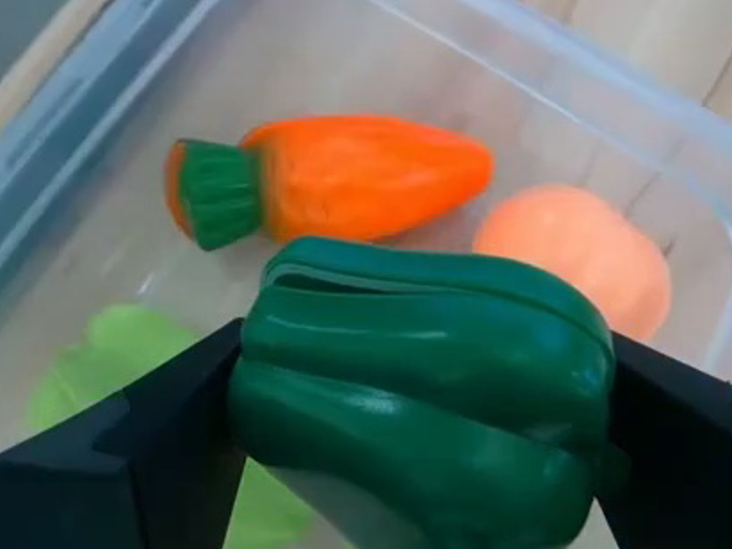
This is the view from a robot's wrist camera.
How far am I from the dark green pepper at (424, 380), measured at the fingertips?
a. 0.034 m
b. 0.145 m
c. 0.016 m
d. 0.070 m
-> a
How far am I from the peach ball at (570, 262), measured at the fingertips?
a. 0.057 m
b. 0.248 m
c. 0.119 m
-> a
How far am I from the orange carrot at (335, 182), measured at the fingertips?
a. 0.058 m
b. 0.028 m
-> a
